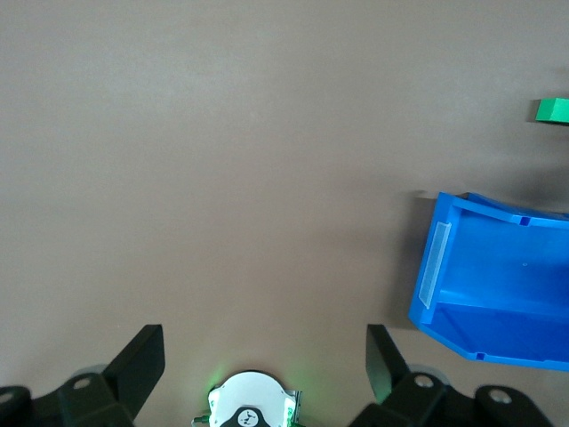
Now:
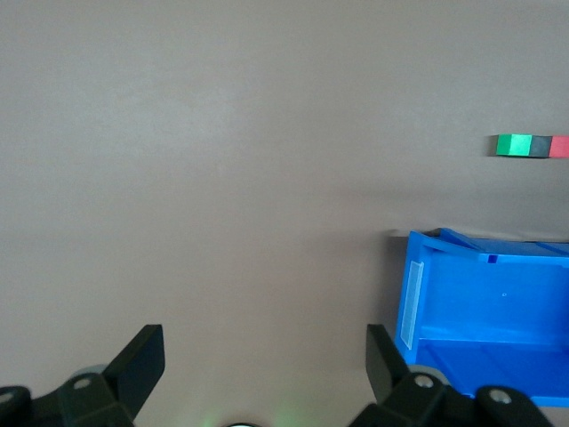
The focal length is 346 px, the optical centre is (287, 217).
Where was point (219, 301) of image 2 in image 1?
[241, 250]
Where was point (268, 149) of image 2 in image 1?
[302, 99]
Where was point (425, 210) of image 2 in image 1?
[456, 173]
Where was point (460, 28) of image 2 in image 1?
out of view
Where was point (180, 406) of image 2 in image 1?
[196, 349]
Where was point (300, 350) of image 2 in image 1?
[317, 305]
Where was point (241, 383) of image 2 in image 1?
[257, 332]
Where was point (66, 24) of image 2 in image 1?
out of view
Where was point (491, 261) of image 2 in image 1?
[523, 223]
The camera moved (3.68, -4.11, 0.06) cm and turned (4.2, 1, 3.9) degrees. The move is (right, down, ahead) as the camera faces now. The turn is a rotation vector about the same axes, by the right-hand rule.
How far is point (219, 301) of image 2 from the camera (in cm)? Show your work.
Match in image 1: (241, 250)
Lens distortion: small
Without the rotation = (241, 250) rotated by (-4.2, -1, -3.9) degrees = (238, 279)
Disparity in y = 279 − 301 = -22 px
Pixels from centre = 279 − 217 = 62 px
Depth = (focal length × move down − pixels from centre × move ahead) / disparity = (346 × (-4.11) − 62 × 0.06) / (-22) = (-1422.06 − 3.72) / (-22) = -1425.78 / (-22) = 64.8 cm
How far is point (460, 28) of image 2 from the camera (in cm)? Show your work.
Match in image 1: out of view, so can't triangulate
Estimated depth ≈ 56.0 cm
